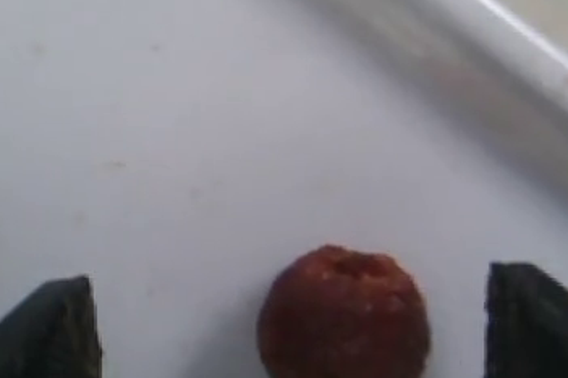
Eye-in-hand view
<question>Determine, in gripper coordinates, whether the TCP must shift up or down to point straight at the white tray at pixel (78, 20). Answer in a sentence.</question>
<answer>To aim directly at the white tray at pixel (78, 20), the end effector must shift, in its own frame, up.</answer>
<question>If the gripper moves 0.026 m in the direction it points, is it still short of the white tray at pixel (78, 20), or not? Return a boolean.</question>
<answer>true</answer>
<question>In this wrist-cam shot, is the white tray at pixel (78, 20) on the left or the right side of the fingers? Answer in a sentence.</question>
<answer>Compared with the jaws, the white tray at pixel (78, 20) is off to the left.</answer>
